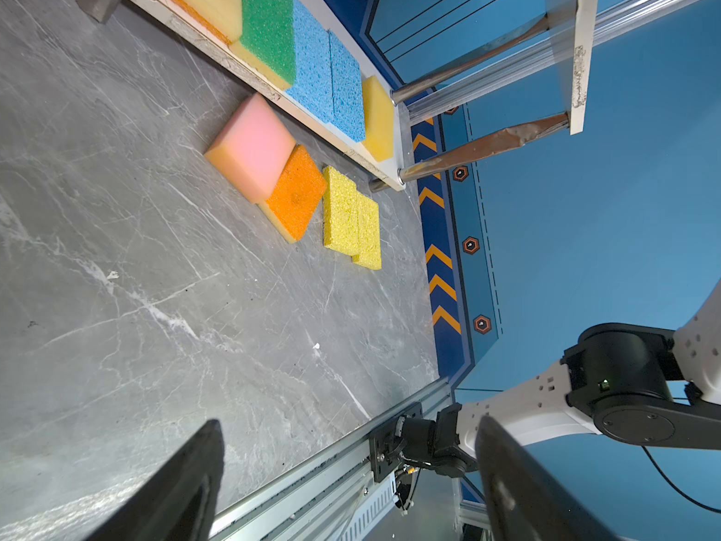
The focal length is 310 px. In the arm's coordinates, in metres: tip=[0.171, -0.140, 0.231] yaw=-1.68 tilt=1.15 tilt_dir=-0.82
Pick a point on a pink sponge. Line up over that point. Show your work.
Pink sponge: at (253, 145)
Going straight down, the gripper lands at: (77, 395)
Offset right in the picture ~ 0.097 m
Offset up in the picture ~ 0.232 m
Picture right, in the arm's axes = (cos(yaw), sin(yaw)) = (cos(-1.68), sin(-1.68)) = (-0.109, -0.994)
Picture up, in the arm's axes = (-sin(yaw), cos(yaw)) = (0.994, -0.109)
Move = offset right * picture right + offset up * picture up = 0.097 * (-0.109, -0.994) + 0.232 * (0.994, -0.109) = (0.220, -0.122) m
New position = tip + move = (0.171, -0.140) + (0.220, -0.122) = (0.391, -0.262) m
Distance to move = sqrt(0.220**2 + (-0.122)**2) = 0.252 m
Lined up before moving (within 0.02 m)? 0.252 >= 0.02, so no
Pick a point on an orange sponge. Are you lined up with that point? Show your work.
Orange sponge: at (299, 190)
Going straight down, the gripper lands at: (77, 395)
Offset right in the picture ~ 0.181 m
Offset up in the picture ~ 0.222 m
Picture right, in the arm's axes = (cos(yaw), sin(yaw)) = (cos(-1.68), sin(-1.68)) = (-0.109, -0.994)
Picture up, in the arm's axes = (-sin(yaw), cos(yaw)) = (0.994, -0.109)
Move = offset right * picture right + offset up * picture up = 0.181 * (-0.109, -0.994) + 0.222 * (0.994, -0.109) = (0.201, -0.204) m
New position = tip + move = (0.171, -0.140) + (0.201, -0.204) = (0.372, -0.344) m
Distance to move = sqrt(0.201**2 + (-0.204)**2) = 0.286 m
Lined up (within 0.02 m)? 0.286 >= 0.02, so no
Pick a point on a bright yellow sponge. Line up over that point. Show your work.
Bright yellow sponge: at (342, 199)
Going straight down, the gripper lands at: (77, 395)
Offset right in the picture ~ 0.284 m
Offset up in the picture ~ 0.253 m
Picture right, in the arm's axes = (cos(yaw), sin(yaw)) = (cos(-1.68), sin(-1.68)) = (-0.109, -0.994)
Picture up, in the arm's axes = (-sin(yaw), cos(yaw)) = (0.994, -0.109)
Move = offset right * picture right + offset up * picture up = 0.284 * (-0.109, -0.994) + 0.253 * (0.994, -0.109) = (0.221, -0.310) m
New position = tip + move = (0.171, -0.140) + (0.221, -0.310) = (0.392, -0.450) m
Distance to move = sqrt(0.221**2 + (-0.310)**2) = 0.381 m
Lined up before moving (within 0.02 m)? 0.381 >= 0.02, so no
